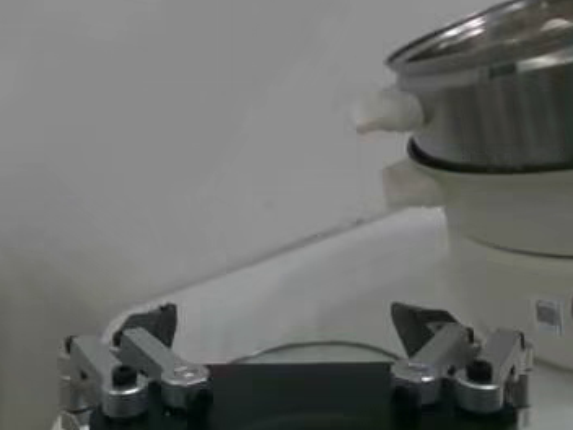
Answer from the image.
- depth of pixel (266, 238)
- 29.2in
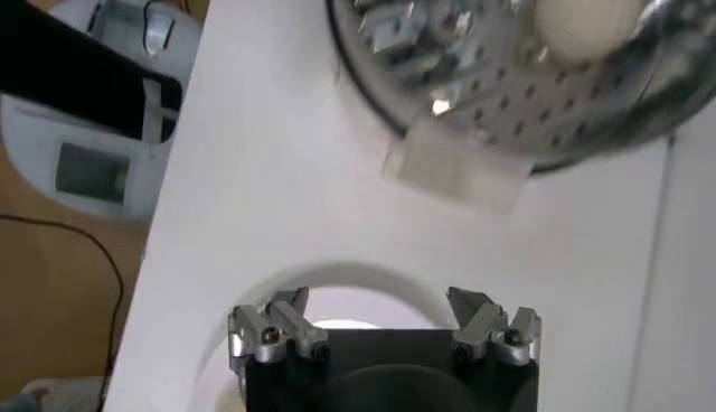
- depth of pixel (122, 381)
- 15.7in
